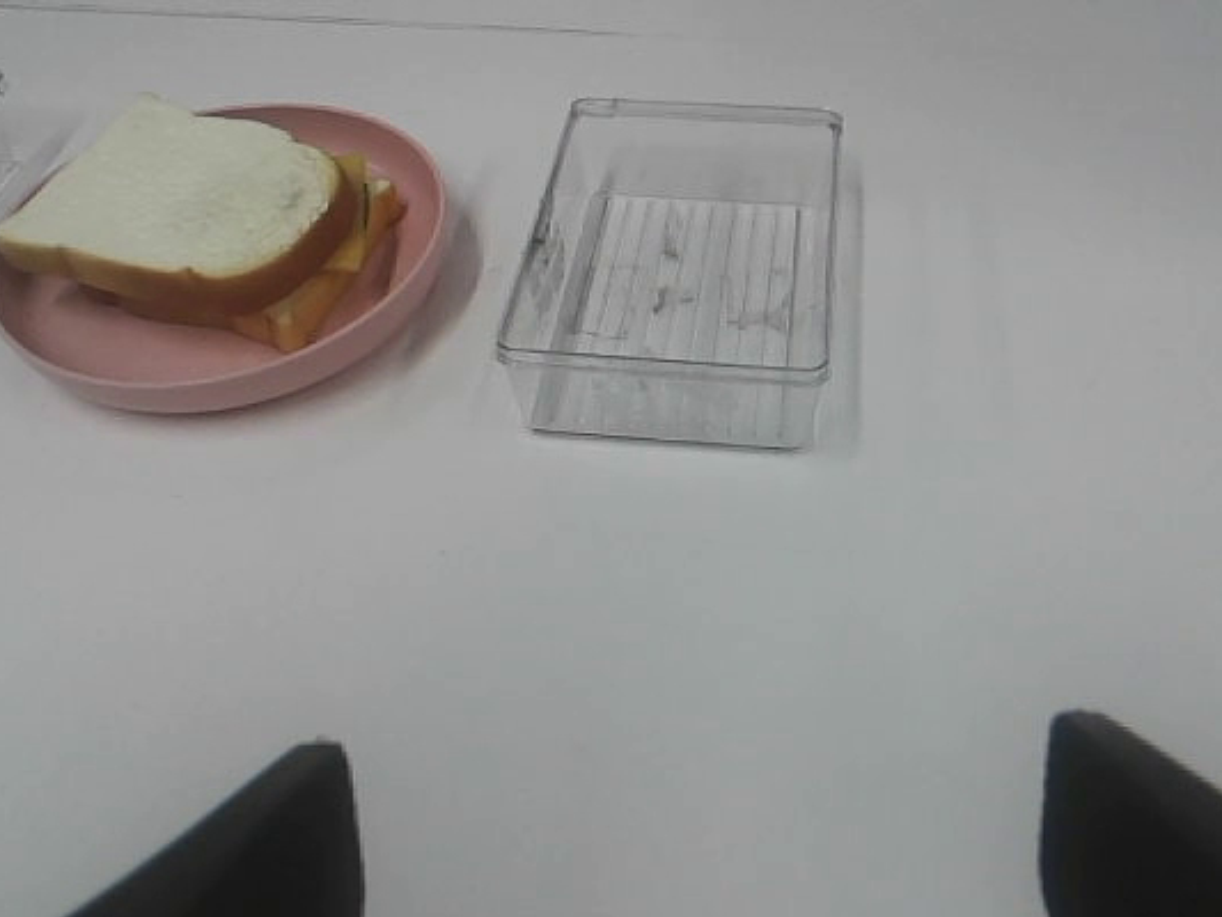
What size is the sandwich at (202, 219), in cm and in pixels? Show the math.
Physical span: about 13.4 cm
Edge pixels: (59, 173), (357, 270)
Apparent span = sqrt((357 - 59)^2 + (270 - 173)^2) = 313 px
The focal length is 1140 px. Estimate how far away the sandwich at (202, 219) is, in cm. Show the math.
Distance from the camera = focal length * physical span / apparent span = 1140 * 13.4 / 313 = 48.8 cm
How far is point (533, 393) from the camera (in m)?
0.470
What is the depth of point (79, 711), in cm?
40.3
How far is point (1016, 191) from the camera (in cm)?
58.9
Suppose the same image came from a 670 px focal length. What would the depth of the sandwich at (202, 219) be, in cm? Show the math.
Distance from the camera = focal length * physical span / apparent span = 670 * 13.4 / 313 = 28.7 cm
